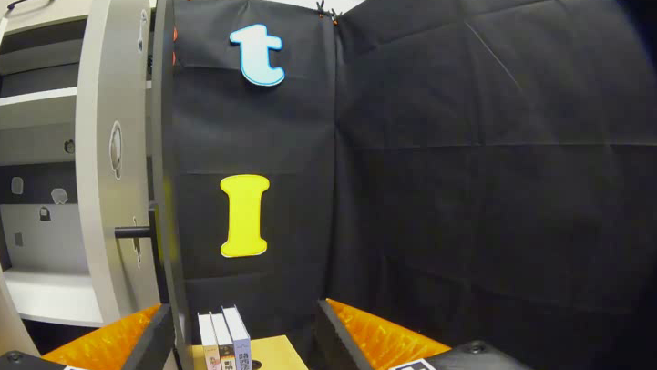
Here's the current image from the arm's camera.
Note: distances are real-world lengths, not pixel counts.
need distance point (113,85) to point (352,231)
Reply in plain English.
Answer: Point (113,85) and point (352,231) are 37.3 in apart.
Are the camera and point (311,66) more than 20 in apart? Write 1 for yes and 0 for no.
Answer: 1
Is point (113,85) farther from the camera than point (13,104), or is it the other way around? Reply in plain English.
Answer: Seen from the camera, of point (113,85) and point (13,104) the further one is point (13,104).
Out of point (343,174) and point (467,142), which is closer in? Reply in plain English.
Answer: Between point (343,174) and point (467,142), the one that comes first in depth is point (467,142).
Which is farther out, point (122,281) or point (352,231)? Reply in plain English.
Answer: Of point (122,281) and point (352,231), the more remote from the camera is point (352,231).
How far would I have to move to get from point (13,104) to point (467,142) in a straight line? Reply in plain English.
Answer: Point (13,104) and point (467,142) sit about 37.8 in from each other.
